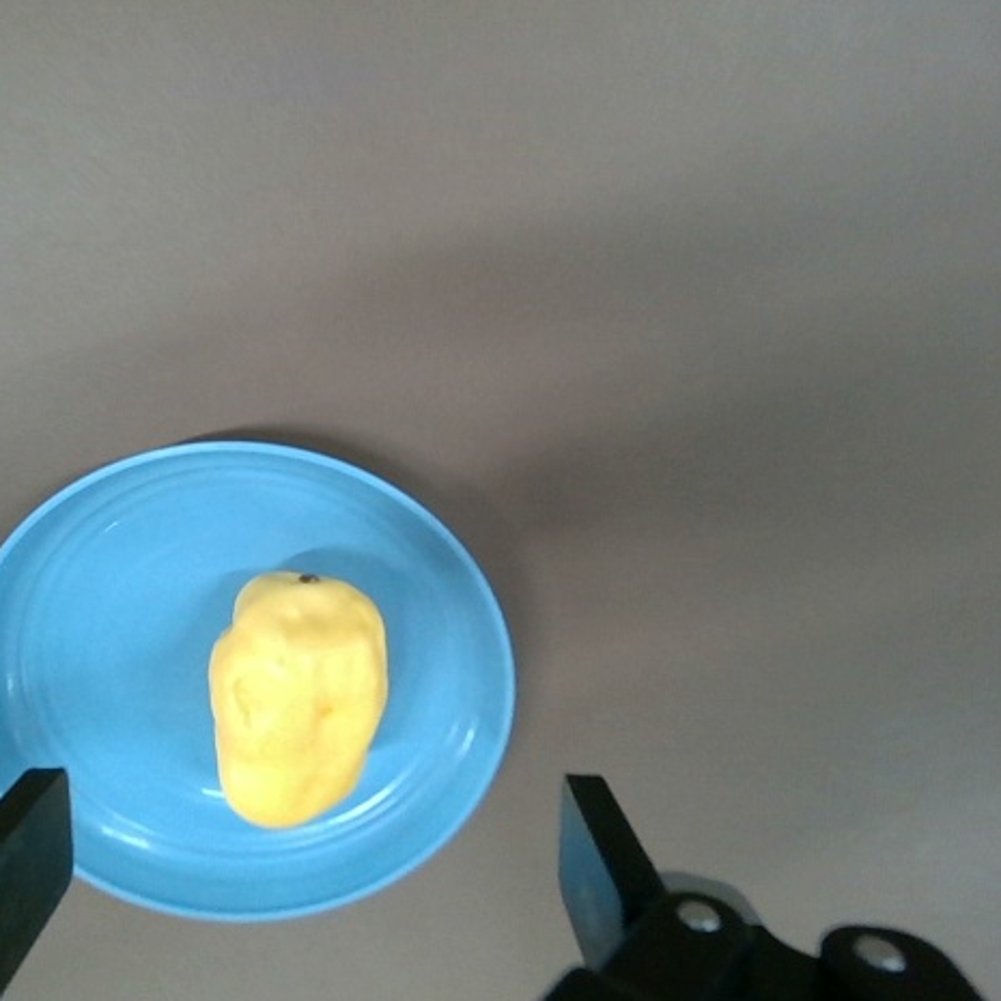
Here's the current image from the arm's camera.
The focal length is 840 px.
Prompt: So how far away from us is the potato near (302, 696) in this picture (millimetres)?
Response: I'd say 265 mm.

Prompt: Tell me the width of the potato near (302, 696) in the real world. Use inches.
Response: About 2.3 in across.

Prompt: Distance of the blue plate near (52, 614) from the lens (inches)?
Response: I'd say 11.8 in.

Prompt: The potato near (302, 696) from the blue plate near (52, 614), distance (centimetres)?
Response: 10.2 cm or so.

